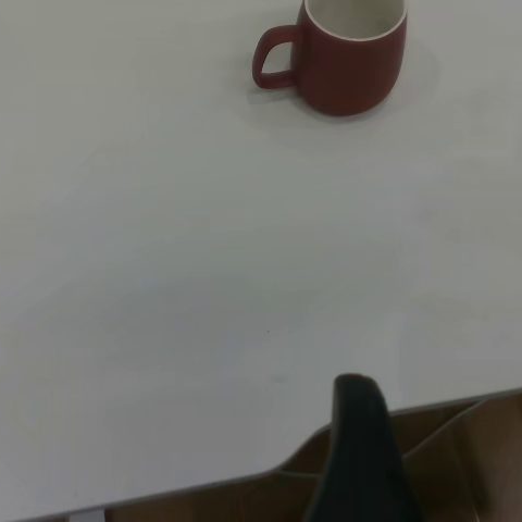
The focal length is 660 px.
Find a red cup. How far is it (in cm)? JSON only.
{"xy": [347, 42], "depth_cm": 49.8}
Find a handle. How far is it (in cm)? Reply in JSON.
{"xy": [280, 35], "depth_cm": 52.5}
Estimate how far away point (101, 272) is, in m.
0.512
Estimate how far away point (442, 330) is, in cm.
49.2
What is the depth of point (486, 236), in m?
0.526
